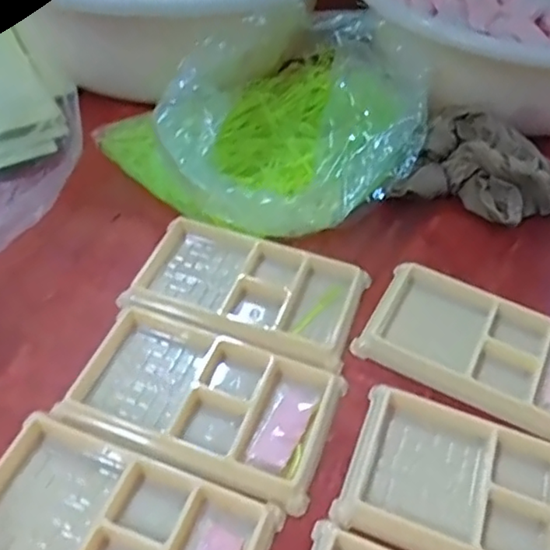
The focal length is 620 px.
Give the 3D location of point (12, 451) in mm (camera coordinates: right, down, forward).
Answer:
(-128, 86, 301)

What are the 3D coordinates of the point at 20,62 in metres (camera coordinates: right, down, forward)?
(-0.203, -0.169, 0.489)

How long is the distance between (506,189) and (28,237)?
12.86 inches

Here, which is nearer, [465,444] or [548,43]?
[465,444]

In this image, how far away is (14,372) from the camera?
1.128 feet

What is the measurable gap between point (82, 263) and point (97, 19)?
0.200 meters

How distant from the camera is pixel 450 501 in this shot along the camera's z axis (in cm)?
30.4

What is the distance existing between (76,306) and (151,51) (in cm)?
22.1

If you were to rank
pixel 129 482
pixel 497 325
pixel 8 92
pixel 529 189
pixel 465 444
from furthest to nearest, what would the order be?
pixel 8 92
pixel 529 189
pixel 497 325
pixel 465 444
pixel 129 482

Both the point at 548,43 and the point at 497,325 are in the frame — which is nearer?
the point at 497,325

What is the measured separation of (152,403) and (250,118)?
0.251 m

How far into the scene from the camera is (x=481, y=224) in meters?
0.437

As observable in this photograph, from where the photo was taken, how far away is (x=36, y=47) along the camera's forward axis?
0.494 m

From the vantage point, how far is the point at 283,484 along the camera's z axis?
29.4cm

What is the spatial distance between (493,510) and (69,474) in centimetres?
20.8

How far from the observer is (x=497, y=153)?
428 mm

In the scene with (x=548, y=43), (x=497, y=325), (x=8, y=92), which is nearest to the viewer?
(x=497, y=325)

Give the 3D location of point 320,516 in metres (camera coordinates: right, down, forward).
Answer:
(0.022, 0.116, 0.297)

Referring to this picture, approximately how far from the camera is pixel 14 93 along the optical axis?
48.1cm

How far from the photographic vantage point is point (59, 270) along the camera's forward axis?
1.295 feet

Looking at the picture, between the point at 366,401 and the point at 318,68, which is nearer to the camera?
the point at 366,401

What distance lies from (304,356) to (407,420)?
2.54 inches

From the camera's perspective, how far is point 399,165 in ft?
1.383
